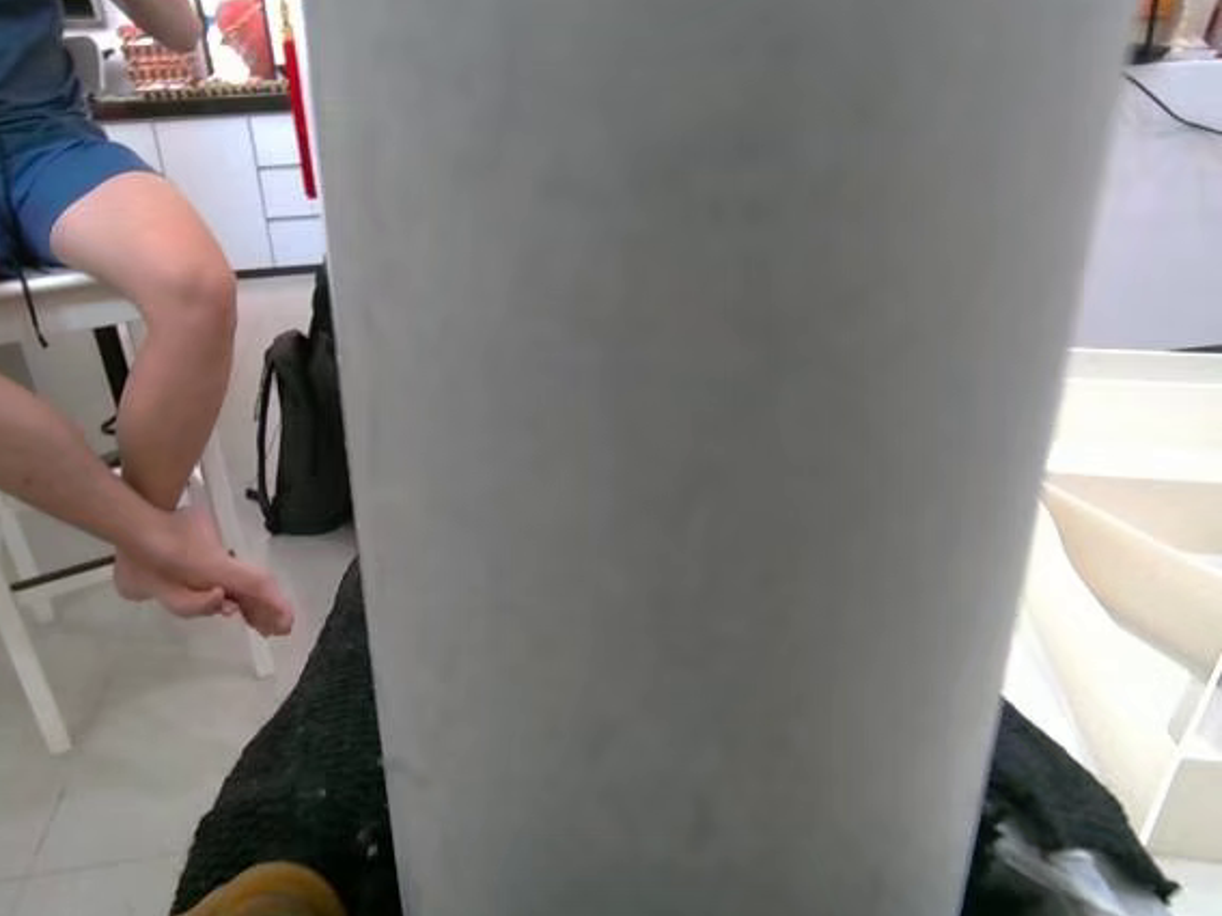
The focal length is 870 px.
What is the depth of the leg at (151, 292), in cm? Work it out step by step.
Physical span ~ 29.5 cm
Edges: (114, 178), (202, 448)
Span in pixels = sqrt((202 - 114)**2 + (448 - 178)**2) = 284 px
Depth = focal length * physical span / span in pixels = 870 * 29.5 / 284 = 90.4 cm
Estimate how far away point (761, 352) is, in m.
0.046
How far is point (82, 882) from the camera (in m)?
0.972
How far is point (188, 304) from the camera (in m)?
0.861
